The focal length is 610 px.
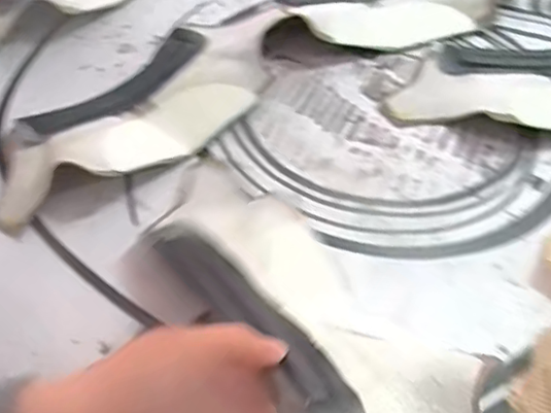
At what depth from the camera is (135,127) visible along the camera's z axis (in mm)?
566

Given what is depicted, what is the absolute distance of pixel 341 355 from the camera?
1.203ft

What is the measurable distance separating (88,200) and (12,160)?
8.8 centimetres

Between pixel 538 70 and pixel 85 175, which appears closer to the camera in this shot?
pixel 85 175

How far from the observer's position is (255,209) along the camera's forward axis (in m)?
0.511

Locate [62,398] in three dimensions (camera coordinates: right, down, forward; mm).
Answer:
(-103, 92, 294)

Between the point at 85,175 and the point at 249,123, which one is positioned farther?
the point at 249,123

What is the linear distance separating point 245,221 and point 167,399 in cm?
21.1

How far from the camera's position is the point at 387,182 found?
0.562 metres

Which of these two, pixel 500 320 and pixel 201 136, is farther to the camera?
pixel 201 136

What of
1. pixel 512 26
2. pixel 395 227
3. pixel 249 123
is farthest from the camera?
pixel 512 26

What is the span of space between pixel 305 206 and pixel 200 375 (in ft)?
0.797

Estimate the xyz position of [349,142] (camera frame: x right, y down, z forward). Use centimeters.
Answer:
(6.7, -6.2, 58.9)

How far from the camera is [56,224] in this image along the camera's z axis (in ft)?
1.650

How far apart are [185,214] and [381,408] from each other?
0.224m

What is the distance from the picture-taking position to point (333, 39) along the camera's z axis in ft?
2.102

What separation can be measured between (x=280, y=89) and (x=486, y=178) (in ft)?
0.679

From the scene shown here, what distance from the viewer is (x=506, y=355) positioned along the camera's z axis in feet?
1.539

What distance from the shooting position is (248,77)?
0.605 meters

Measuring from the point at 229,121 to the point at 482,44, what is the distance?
303 millimetres

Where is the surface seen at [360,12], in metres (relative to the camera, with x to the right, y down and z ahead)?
(0.094, -0.218, 0.689)

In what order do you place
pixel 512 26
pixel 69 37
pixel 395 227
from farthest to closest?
pixel 512 26 > pixel 69 37 > pixel 395 227

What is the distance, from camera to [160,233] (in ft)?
1.574
